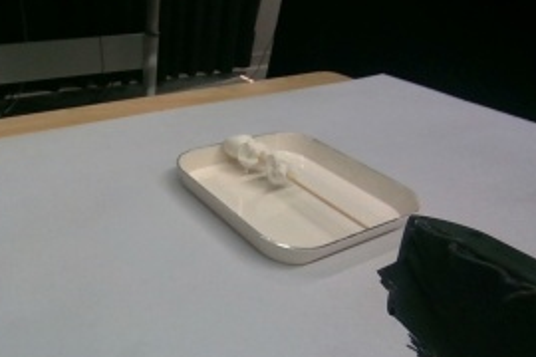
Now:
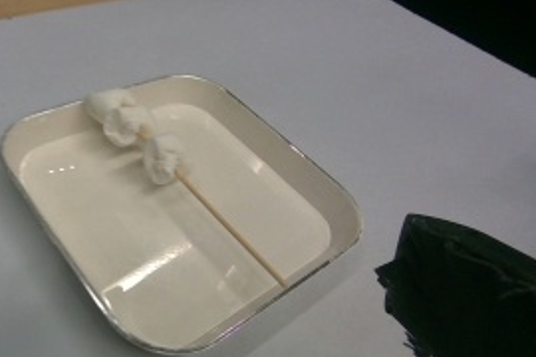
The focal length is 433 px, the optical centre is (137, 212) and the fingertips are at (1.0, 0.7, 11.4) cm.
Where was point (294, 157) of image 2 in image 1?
[368, 173]
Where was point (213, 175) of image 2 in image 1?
[312, 185]
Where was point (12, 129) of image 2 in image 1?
[184, 154]
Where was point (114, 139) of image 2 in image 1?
[243, 162]
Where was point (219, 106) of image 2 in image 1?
[311, 149]
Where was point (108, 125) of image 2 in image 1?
[240, 153]
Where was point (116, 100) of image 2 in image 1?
[244, 139]
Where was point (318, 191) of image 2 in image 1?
[387, 190]
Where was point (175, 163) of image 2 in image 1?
[286, 169]
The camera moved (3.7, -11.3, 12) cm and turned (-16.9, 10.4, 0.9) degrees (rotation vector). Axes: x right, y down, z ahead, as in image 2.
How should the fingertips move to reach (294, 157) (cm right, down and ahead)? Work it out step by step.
Same point in image 1: (368, 173)
Lens distortion: small
Without the rotation = (368, 173) rotated by (16.9, -10.4, -0.9) degrees = (285, 42)
Disparity in y = 42 − 157 = -115 px
Pixels from centre = 42 − 212 = -170 px
Depth = (focal length × move down − pixels from centre × move ahead) / disparity = (433 × (-11.3) − (-170) × 12) / (-115) = (-4892.9 − (-2040)) / (-115) = -2852.9 / (-115) = 24.8 cm
Right of the camera = (x − centre x) × depth / focal length = (294 − 137) × 24.8 / 433 = 9.0 cm
Down from the camera = (y − centre y) × depth / focal length = (157 − 212) × 24.8 / 433 = -3.2 cm
From the fingertips = (right, down, depth) − fingertips = (9.0, -3.2, 24.8) − (1.0, 0.7, 11.4) = (8.0, -3.9, 13.4) cm
Between the fingers? no
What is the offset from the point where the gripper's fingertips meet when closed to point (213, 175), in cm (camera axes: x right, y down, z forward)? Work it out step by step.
Same point in image 1: (312, 185)
Lens distortion: small
Without the rotation = (312, 185) rotated by (16.9, -10.4, -0.9) degrees = (232, 53)
Disparity in y = 53 − 175 = -122 px
Pixels from centre = 53 − 212 = -159 px
Depth = (focal length × move down − pixels from centre × move ahead) / disparity = (433 × (-11.3) − (-159) × 12) / (-122) = (-4892.9 − (-1908)) / (-122) = -2984.9 / (-122) = 24.5 cm
Right of the camera = (x − centre x) × depth / focal length = (213 − 137) × 24.5 / 433 = 4.3 cm
Down from the camera = (y − centre y) × depth / focal length = (175 − 212) × 24.5 / 433 = -2.1 cm
From the fingertips = (right, down, depth) − fingertips = (4.3, -2.1, 24.5) − (1.0, 0.7, 11.4) = (3.3, -2.8, 13.1) cm
Between the fingers? no
